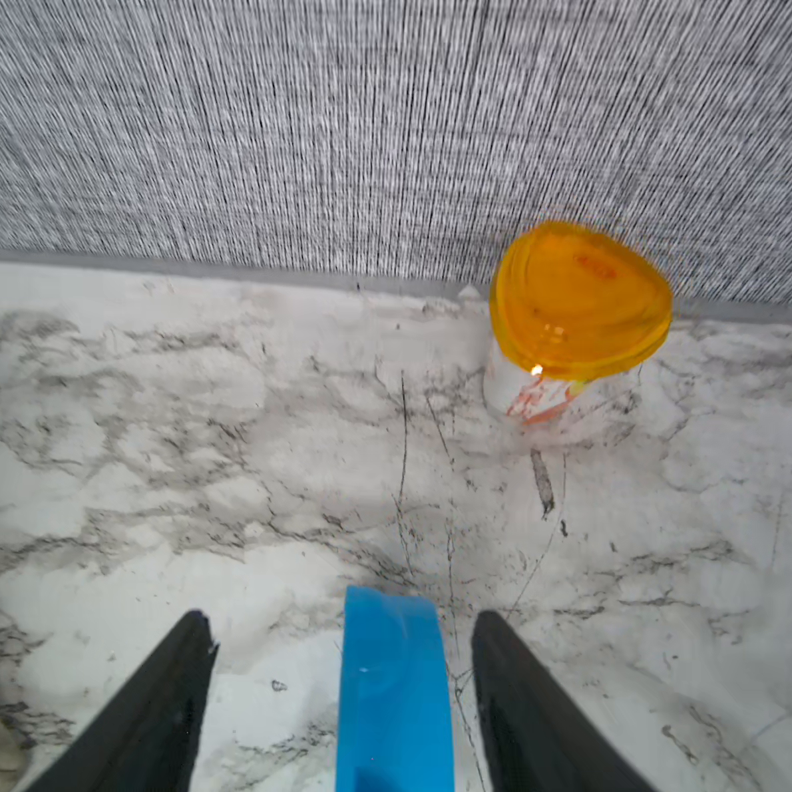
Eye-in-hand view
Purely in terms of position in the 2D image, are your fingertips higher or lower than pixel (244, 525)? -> The fingertips are lower in the 2D image.
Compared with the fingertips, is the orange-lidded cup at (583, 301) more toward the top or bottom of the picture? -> The orange-lidded cup at (583, 301) is closer to the top edge than the fingertips.
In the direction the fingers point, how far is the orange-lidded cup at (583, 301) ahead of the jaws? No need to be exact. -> The orange-lidded cup at (583, 301) lies ahead of the gripper tips, along the gripper axis, by 18 centimeters.
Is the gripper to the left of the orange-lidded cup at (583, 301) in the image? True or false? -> True.
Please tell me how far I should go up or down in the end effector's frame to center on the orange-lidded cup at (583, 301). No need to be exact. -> In the eye-in-hand camera, the up/down gap between the gripper's aim and the orange-lidded cup at (583, 301) is 2 centimeters up.
